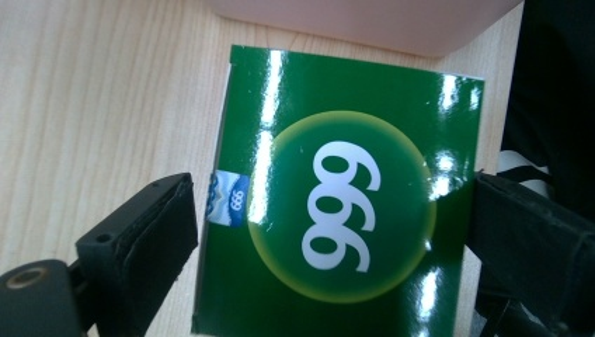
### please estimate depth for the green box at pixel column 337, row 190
3.4 inches

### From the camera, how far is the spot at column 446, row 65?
6.4 inches

